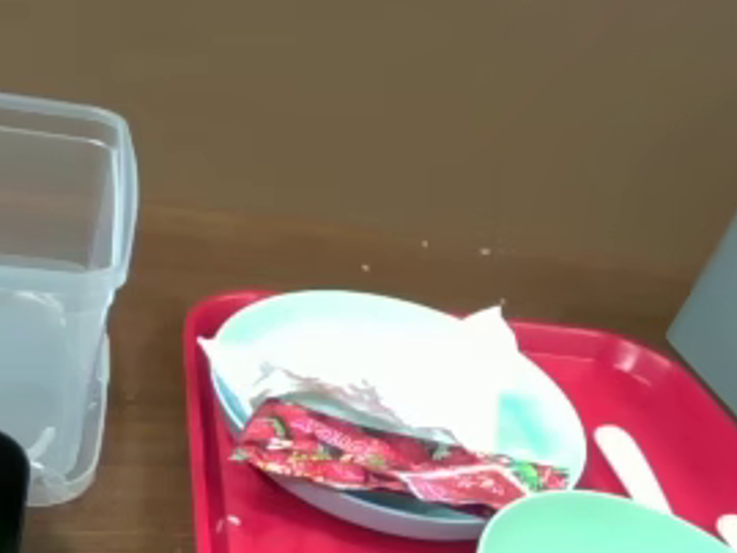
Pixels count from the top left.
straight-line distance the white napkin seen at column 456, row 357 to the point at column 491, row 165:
22.0 cm
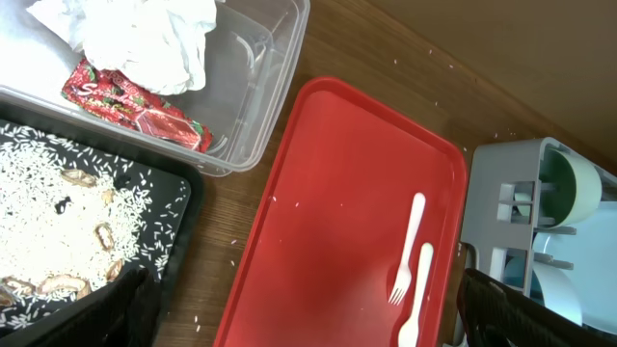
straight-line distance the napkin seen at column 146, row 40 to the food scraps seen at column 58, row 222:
18.2 cm
